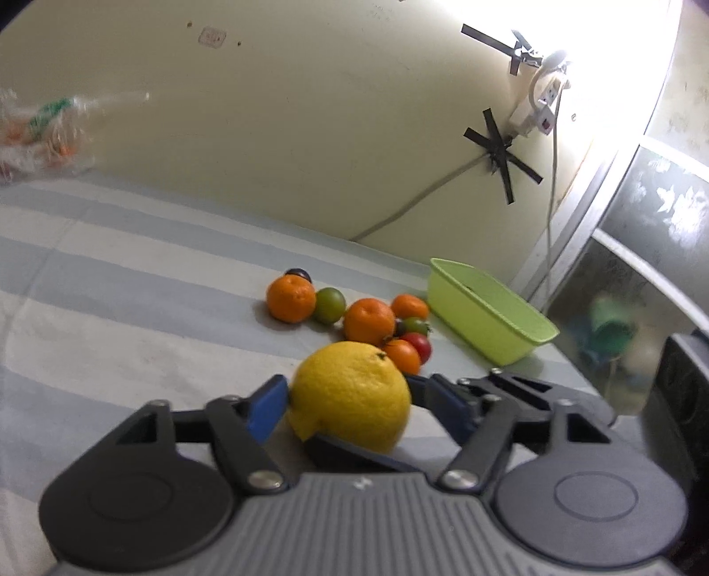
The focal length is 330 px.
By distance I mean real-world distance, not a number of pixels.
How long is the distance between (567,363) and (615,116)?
24.24 inches

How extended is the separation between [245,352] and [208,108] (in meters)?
0.348

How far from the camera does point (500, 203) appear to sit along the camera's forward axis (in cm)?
60.2

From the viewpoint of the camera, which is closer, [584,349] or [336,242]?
[336,242]

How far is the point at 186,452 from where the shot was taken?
0.125 meters

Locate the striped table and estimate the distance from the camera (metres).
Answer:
(111, 284), 0.184 metres

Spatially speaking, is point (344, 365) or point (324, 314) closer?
point (344, 365)

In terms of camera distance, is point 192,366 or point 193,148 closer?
point 192,366

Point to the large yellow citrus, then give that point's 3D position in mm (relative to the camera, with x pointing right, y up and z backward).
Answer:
(352, 395), at (-4, -37, -132)

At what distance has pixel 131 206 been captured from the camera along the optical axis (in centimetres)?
28.8

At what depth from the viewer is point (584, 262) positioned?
63.7 centimetres

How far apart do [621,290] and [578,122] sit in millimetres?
382

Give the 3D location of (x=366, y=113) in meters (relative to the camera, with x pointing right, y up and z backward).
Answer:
(0.005, 0.279, -0.425)

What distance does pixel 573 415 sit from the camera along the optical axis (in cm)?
7.8

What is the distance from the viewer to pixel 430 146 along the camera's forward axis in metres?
0.488

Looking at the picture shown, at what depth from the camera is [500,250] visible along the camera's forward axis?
2.226 ft

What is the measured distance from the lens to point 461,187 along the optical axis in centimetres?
55.2

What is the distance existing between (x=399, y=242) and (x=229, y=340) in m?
0.427

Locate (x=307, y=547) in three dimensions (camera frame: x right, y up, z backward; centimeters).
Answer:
(-0.9, -3.8, -4.1)
